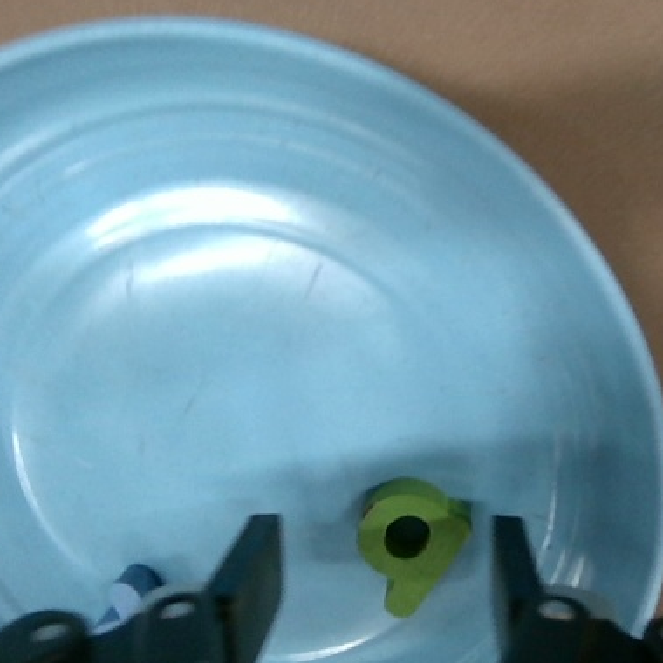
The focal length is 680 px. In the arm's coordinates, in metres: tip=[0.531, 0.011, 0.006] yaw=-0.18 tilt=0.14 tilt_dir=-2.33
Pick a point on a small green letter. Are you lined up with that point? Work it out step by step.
Small green letter: pixel (412, 541)
Where the gripper would land: (383, 575)
Gap right in the picture ≈ 0.008 m
Gap up in the picture ≈ 0.008 m
Picture right, in the arm's axes = (cos(yaw), sin(yaw)) = (cos(-0.18), sin(-0.18)) = (0.984, -0.179)
Picture up, in the arm's axes = (-sin(yaw), cos(yaw)) = (0.179, 0.984)
Move = gap right · picture right + gap up · picture up = 0.008 · (0.984, -0.179) + 0.008 · (0.179, 0.984) = (0.009, 0.006) m
Goal = tip + move = (0.531, 0.011) + (0.009, 0.006) = (0.540, 0.017) m
Length of the move = √(0.009² + 0.006²) = 0.011 m
Lined up (within 0.02 m)? 0.011 < 0.02, so yes
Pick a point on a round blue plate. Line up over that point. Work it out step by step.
Round blue plate: pixel (213, 243)
Where the gripper would land: (383, 575)
Gap right in the picture ≈ -0.037 m
Gap up in the picture ≈ 0.081 m
Picture right, in the arm's axes = (cos(yaw), sin(yaw)) = (cos(-0.18), sin(-0.18)) = (0.984, -0.179)
Picture up, in the arm's axes = (-sin(yaw), cos(yaw)) = (0.179, 0.984)
Move = gap right · picture right + gap up · picture up = -0.037 · (0.984, -0.179) + 0.081 · (0.179, 0.984) = (-0.022, 0.086) m
Goal = tip + move = (0.531, 0.011) + (-0.022, 0.086) = (0.509, 0.097) m
Length of the move = √((-0.022)² + 0.086²) = 0.089 m
Lined up before the move (within 0.02 m)? 0.089 ≥ 0.02, so no
